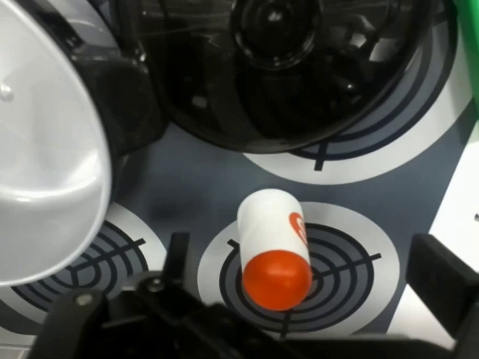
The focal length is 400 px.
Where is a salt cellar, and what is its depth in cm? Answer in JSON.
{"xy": [275, 248], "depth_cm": 17.2}
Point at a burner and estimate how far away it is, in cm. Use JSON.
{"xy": [342, 287], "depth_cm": 24.6}
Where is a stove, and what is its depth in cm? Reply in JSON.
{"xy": [183, 186], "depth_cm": 20.9}
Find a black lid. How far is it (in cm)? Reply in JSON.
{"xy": [276, 81], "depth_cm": 16.4}
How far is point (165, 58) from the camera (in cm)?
16.0
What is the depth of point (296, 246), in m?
0.174
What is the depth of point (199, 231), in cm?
22.6
